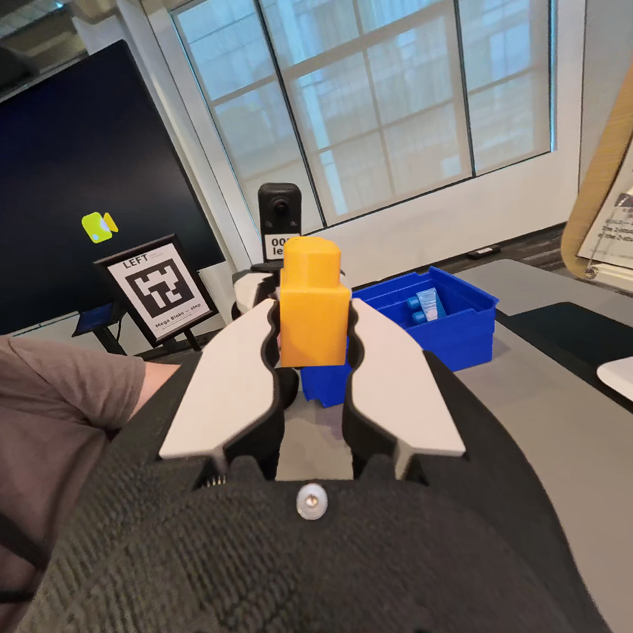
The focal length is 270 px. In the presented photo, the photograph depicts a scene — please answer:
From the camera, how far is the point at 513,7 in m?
2.17

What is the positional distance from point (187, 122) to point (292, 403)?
2.87 metres

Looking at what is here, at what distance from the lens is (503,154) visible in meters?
2.56

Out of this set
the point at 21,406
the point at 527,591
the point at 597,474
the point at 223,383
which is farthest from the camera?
the point at 21,406

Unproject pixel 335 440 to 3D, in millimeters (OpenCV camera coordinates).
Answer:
(26, 169, 363)

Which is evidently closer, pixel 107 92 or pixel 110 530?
pixel 110 530

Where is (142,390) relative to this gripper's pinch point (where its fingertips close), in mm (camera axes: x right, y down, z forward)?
(-274, 124, 277)

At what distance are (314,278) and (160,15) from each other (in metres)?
3.41

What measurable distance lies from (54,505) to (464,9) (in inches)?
143.45

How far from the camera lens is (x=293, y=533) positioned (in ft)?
0.15

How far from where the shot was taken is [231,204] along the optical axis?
270.2 cm

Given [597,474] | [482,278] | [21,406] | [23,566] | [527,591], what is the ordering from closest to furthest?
[527,591]
[597,474]
[23,566]
[21,406]
[482,278]

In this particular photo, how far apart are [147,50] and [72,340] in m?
2.61

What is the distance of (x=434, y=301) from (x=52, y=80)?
5.919ft

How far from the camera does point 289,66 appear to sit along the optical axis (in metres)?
2.34

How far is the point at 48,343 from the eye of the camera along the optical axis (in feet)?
1.23

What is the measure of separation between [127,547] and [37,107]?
6.337 feet

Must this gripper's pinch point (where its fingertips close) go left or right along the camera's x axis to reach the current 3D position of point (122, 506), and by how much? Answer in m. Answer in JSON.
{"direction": "left", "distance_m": 0.037}

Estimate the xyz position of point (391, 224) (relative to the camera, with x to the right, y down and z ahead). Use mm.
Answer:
(781, -960, 2767)

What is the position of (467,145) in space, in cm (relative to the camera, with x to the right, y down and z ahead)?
(144.5, -163.4, 253.9)

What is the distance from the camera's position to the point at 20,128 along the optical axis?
3.998 ft

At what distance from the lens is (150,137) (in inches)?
48.13

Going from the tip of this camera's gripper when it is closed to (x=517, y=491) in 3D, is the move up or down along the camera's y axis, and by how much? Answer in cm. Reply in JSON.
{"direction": "down", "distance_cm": 4.3}

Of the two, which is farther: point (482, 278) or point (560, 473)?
point (482, 278)

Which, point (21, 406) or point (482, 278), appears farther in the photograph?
point (482, 278)

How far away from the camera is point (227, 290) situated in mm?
2766

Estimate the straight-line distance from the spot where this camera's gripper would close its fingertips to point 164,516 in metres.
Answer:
0.11
